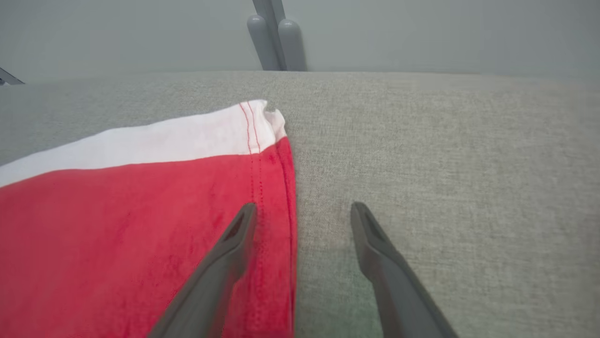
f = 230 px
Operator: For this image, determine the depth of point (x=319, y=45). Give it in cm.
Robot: approximately 44.2 centimeters
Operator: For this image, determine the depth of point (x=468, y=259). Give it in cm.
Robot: approximately 9.7 centimeters
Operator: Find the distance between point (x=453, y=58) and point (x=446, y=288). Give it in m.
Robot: approximately 0.464 meters
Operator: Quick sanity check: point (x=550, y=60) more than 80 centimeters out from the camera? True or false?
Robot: false
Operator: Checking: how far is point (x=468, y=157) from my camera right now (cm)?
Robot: approximately 12.0 centimeters
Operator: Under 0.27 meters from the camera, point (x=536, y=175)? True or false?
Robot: true
